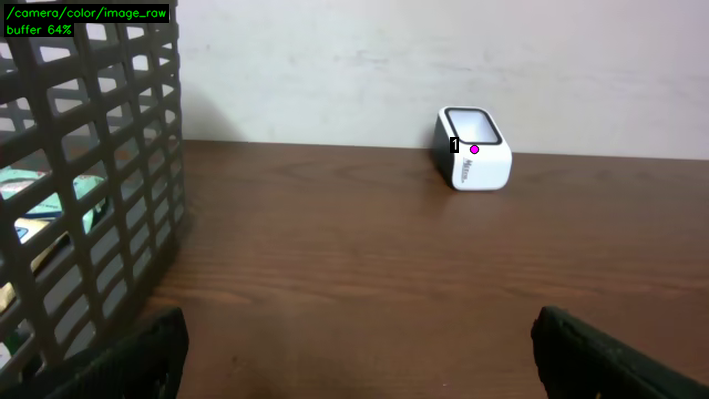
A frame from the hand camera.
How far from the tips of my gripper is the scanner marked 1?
0.442 m
